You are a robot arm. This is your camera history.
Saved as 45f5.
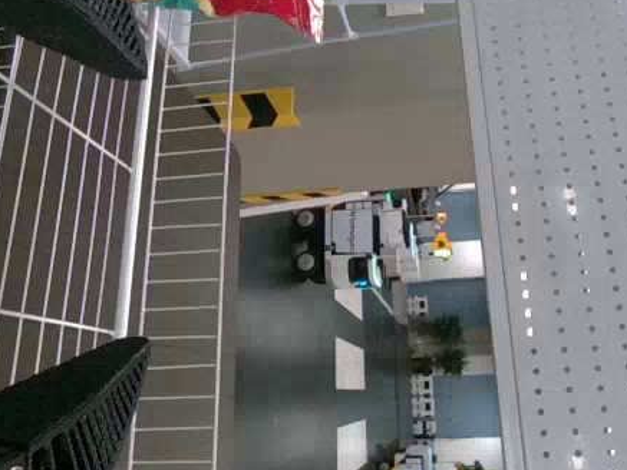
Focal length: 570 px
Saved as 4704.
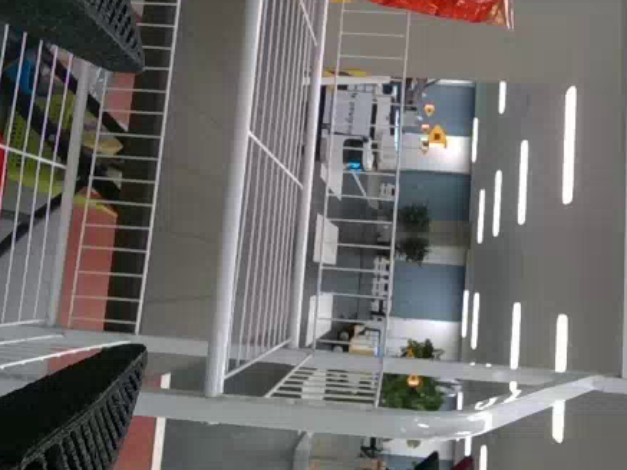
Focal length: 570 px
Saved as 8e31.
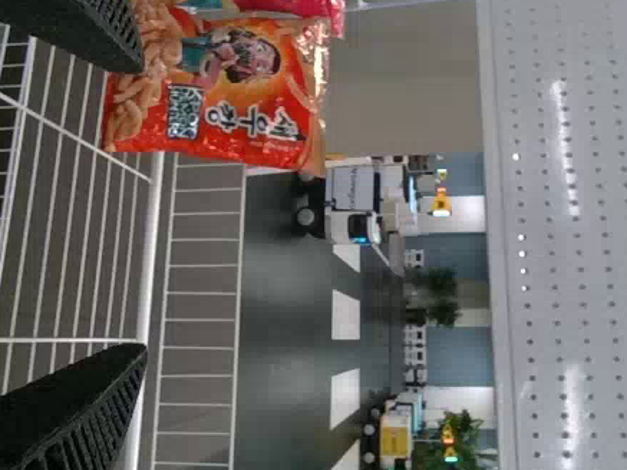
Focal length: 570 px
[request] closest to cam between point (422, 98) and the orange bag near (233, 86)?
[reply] the orange bag near (233, 86)
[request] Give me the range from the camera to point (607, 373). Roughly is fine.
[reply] approximately 48 centimetres
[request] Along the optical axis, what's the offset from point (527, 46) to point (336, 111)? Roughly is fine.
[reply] approximately 142 centimetres
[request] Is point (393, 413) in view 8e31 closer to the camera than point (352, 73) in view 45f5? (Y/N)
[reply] N
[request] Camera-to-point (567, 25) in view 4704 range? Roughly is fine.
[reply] approximately 177 centimetres
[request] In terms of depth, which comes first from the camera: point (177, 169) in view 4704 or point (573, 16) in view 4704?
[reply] point (177, 169) in view 4704
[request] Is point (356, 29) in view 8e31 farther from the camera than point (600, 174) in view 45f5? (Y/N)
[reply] Y
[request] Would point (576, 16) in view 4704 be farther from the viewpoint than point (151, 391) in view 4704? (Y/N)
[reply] Y
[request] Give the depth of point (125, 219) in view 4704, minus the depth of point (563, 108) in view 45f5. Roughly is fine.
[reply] 14 centimetres
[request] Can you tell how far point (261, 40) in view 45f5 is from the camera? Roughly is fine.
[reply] approximately 187 centimetres
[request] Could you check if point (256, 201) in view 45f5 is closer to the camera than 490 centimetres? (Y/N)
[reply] Y
